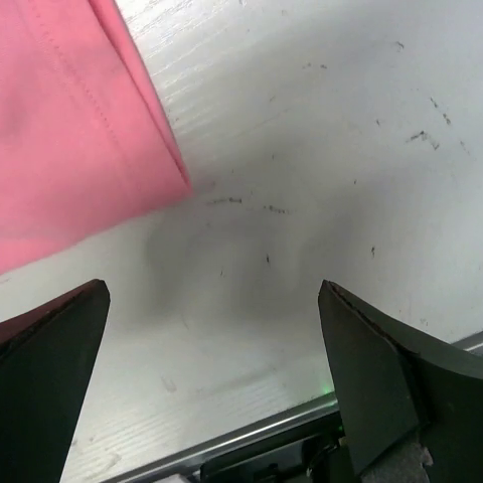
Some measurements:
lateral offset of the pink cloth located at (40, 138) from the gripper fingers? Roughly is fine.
0.07 metres to the left

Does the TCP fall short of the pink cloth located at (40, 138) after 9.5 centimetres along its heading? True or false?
false

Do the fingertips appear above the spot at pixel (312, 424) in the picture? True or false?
true

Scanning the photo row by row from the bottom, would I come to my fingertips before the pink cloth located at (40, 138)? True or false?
true

